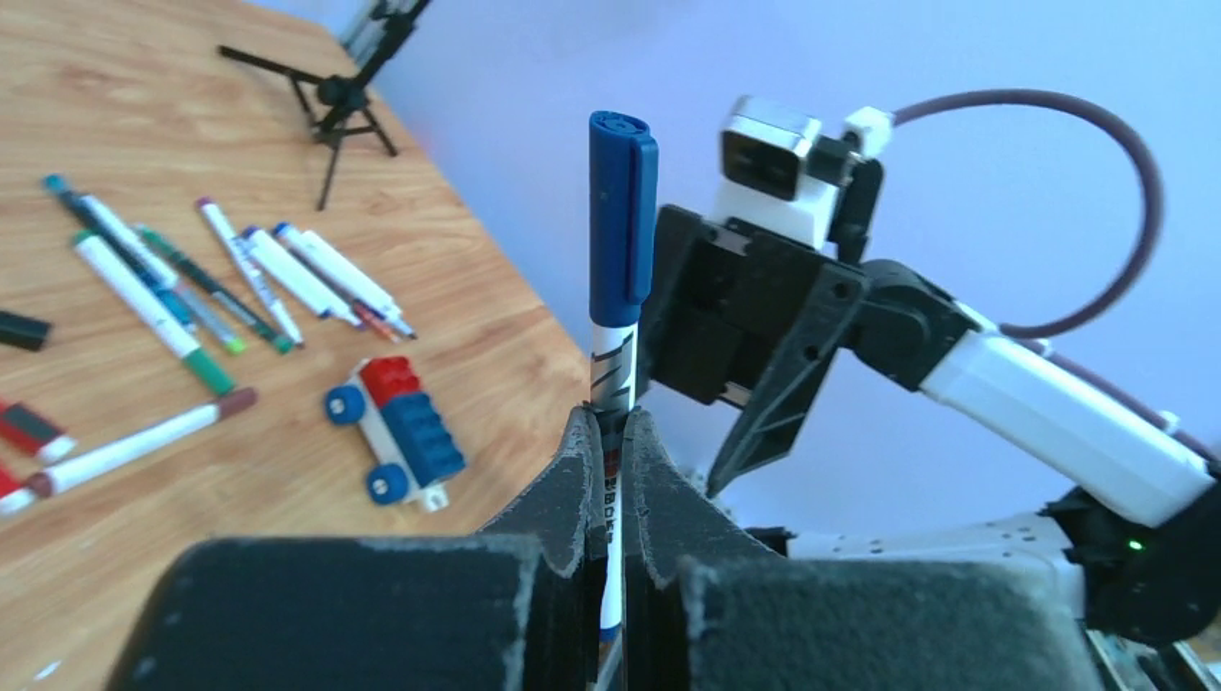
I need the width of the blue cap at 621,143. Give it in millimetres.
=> 12 millimetres
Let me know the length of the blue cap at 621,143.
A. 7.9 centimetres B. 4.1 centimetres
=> B
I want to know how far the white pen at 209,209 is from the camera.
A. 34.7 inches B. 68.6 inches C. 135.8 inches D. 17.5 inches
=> D
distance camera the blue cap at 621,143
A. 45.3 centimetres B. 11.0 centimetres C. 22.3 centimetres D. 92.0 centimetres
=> B
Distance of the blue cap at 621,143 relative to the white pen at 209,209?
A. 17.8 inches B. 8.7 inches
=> A
